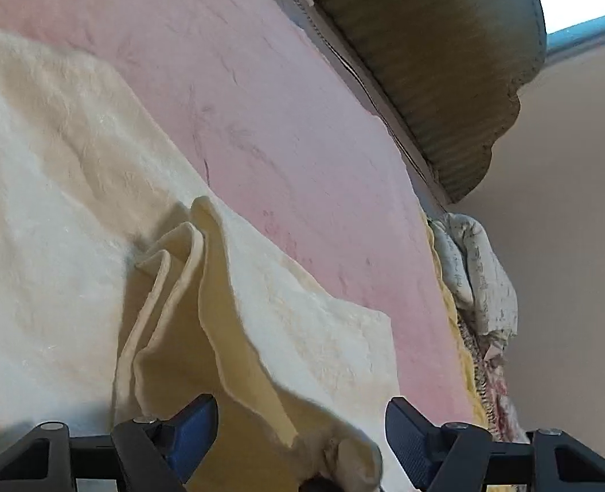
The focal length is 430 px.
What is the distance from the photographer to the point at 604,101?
1741 millimetres

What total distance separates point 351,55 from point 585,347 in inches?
65.58

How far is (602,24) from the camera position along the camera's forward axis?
1.428 m

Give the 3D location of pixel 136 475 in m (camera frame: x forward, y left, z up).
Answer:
(0.069, 0.032, -0.043)

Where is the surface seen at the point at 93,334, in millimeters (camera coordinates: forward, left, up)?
(152, 83, -33)

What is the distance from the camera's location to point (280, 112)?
44.7cm

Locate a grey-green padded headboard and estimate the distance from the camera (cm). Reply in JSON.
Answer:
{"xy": [408, 33], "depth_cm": 142.8}

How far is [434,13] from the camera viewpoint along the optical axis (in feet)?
4.437

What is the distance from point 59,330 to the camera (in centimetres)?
14.0

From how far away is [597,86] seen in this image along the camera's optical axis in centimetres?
166.6

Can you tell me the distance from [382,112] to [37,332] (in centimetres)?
162.8

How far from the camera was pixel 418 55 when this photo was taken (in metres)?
1.515

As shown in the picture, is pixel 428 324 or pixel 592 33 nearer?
pixel 428 324

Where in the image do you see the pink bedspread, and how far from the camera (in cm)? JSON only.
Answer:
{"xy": [259, 108], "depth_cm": 40.5}

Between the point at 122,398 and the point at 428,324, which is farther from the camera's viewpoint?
the point at 428,324

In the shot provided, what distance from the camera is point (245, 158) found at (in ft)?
1.104

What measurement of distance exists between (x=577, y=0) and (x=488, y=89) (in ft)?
2.095

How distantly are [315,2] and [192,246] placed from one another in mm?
1397

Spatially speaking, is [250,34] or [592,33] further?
[592,33]
